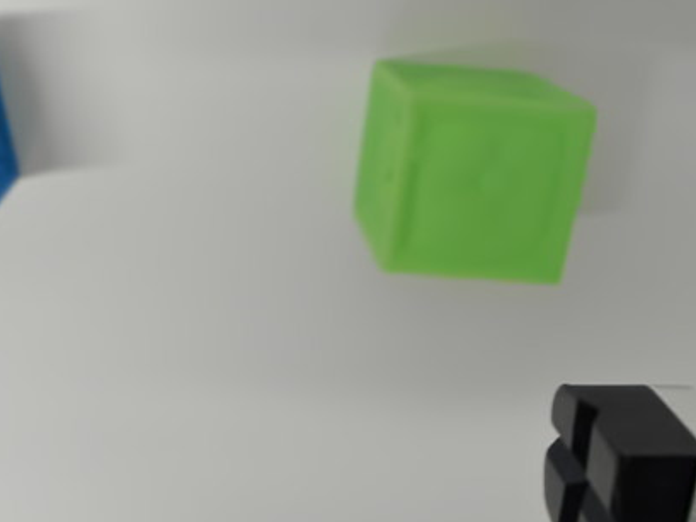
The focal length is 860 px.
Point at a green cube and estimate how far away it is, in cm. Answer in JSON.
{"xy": [475, 155], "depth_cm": 24.4}
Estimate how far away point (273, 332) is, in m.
0.318
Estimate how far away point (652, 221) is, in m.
0.307
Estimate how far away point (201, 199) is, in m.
0.303
